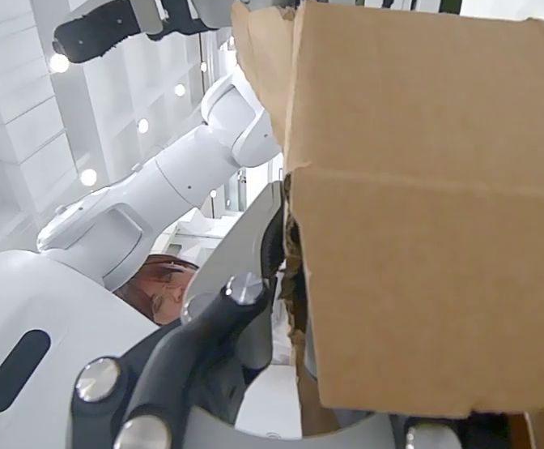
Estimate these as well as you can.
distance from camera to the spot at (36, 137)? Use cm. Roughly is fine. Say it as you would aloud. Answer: Four hundred fifty-three centimetres.
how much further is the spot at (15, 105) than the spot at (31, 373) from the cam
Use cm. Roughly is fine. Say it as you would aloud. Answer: Three hundred ninety-one centimetres.
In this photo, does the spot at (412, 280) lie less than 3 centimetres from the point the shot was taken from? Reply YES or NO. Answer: NO.
